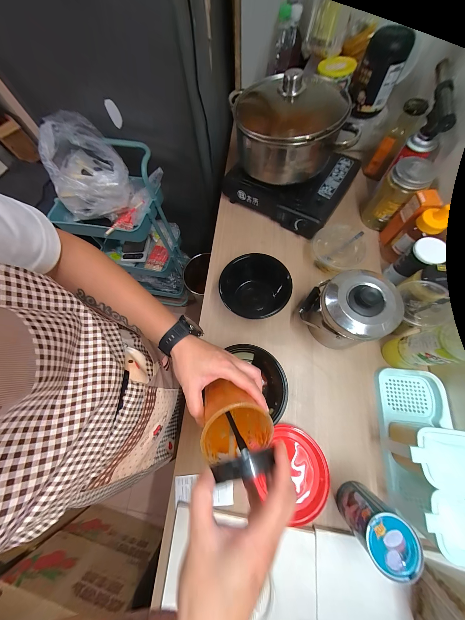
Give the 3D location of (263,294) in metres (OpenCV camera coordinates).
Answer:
(0.086, -0.044, 0.558)

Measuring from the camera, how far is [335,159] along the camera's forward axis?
57.1 centimetres

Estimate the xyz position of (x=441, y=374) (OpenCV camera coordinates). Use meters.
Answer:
(0.442, 0.136, 0.428)

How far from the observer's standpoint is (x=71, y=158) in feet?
2.65

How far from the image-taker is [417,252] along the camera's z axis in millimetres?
443

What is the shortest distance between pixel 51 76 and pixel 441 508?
1.45m

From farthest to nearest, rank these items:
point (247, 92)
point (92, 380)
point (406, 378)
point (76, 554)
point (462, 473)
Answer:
point (76, 554)
point (247, 92)
point (406, 378)
point (462, 473)
point (92, 380)

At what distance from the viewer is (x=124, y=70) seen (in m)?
0.55

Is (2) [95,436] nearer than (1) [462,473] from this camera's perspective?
Yes

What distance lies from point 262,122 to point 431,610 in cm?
97.7

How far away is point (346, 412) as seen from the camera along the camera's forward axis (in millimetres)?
458

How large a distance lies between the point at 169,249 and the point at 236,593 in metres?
1.07

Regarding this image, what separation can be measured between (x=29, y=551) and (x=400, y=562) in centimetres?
122.2

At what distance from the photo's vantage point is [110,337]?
1.002ft

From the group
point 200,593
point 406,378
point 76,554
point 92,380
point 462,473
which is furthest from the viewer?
point 76,554

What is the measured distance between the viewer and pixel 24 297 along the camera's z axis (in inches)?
8.00

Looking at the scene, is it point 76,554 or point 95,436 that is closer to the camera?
point 95,436

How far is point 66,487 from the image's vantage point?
0.760 feet

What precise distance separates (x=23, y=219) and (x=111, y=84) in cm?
71.1

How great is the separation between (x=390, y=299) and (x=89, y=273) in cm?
51.0

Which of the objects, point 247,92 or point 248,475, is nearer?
point 248,475

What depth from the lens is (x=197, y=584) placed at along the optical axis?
158 millimetres

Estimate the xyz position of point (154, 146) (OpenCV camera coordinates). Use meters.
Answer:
(-0.312, -0.652, 0.807)
